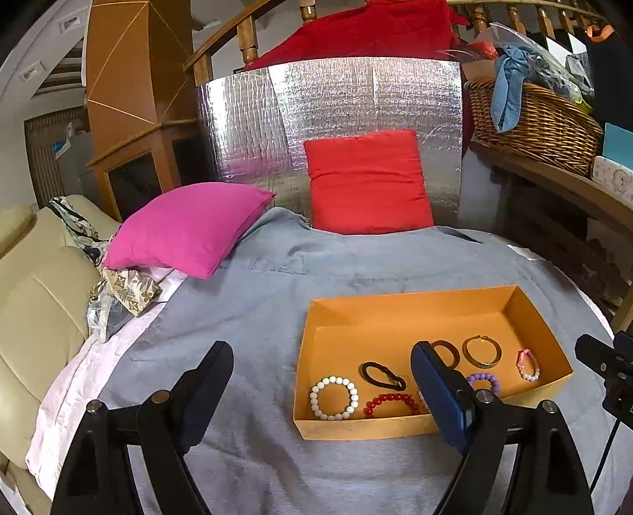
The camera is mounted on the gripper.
Which one is closer to the lens, the spot at pixel x=340, y=179 or the spot at pixel x=201, y=217, in this image?

The spot at pixel x=201, y=217 is closest.

Looking at this photo, what's the depth of the spot at pixel x=454, y=77 in centimetres?

64.9 cm, roughly.

What's the distance to the spot at pixel x=306, y=126 from the camera position in centimetres?

Estimated at 85.2 cm.

Depth of the spot at pixel x=442, y=146 from the viewer in centimetres?

About 82.6 cm from the camera.

